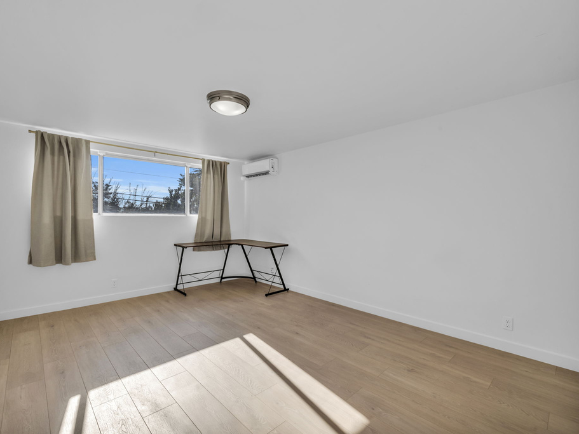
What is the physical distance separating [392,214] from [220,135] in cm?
232

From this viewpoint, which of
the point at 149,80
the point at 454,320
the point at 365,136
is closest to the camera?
the point at 149,80

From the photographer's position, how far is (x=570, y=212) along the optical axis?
82.2 inches

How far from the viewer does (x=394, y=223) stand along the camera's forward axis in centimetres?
315

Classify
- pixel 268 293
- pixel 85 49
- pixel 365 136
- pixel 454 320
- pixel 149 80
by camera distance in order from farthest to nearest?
pixel 268 293, pixel 365 136, pixel 454 320, pixel 149 80, pixel 85 49

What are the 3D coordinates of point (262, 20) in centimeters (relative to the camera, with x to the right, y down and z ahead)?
(-15, -105, 150)

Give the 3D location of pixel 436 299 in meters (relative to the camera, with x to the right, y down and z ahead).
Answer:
(1.50, 0.84, 2.83)

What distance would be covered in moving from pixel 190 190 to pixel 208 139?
48.9 inches

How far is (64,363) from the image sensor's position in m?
2.25

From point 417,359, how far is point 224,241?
3.42 meters

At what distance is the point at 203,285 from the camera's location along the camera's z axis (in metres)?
4.70

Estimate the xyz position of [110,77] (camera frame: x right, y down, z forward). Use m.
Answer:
(-1.33, -1.03, 2.09)

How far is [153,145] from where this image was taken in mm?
4085

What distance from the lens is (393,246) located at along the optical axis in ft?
10.4

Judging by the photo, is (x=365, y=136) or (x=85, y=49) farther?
(x=365, y=136)

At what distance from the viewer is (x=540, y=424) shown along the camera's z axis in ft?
5.12

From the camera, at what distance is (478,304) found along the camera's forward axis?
255cm

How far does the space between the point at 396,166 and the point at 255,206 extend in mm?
2712

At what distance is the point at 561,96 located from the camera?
2130mm

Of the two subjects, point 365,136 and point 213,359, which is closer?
point 213,359

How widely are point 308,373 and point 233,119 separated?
2.50 metres

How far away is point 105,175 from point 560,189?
494 centimetres

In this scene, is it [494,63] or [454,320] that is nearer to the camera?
[494,63]
